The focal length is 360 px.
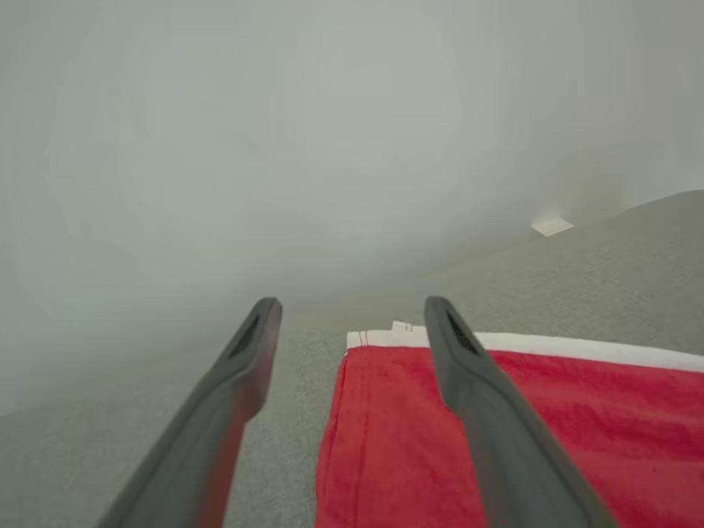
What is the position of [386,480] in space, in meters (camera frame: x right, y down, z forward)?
(0.020, 0.126, 0.213)

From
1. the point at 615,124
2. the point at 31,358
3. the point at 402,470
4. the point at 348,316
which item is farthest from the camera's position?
the point at 615,124

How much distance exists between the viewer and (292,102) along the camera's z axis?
0.408 m

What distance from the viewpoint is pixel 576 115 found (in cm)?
57.4

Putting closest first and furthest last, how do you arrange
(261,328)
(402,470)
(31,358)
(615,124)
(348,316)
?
(261,328) → (402,470) → (348,316) → (31,358) → (615,124)

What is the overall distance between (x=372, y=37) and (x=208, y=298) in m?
0.395

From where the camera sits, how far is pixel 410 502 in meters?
0.202

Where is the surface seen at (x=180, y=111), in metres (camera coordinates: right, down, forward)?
(-0.181, -0.160, 0.371)

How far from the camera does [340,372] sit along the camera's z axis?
28.1cm

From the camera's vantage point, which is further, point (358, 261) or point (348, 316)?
point (358, 261)

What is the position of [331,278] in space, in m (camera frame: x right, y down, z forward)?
(-0.034, 0.023, 0.574)

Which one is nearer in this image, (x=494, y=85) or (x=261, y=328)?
(x=261, y=328)

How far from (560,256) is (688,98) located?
543 millimetres

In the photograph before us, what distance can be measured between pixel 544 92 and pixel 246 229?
47.3 centimetres

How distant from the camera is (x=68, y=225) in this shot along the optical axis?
38.9 cm

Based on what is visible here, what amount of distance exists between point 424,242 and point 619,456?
16.52 inches

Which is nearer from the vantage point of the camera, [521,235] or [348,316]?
[348,316]

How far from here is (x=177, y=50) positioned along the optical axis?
342 mm

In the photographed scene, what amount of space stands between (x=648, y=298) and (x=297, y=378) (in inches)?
13.10

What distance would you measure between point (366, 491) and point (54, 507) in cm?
18.4

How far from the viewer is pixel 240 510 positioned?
198 mm

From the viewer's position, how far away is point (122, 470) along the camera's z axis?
8.70 inches

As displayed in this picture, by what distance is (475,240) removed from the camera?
65.1 cm
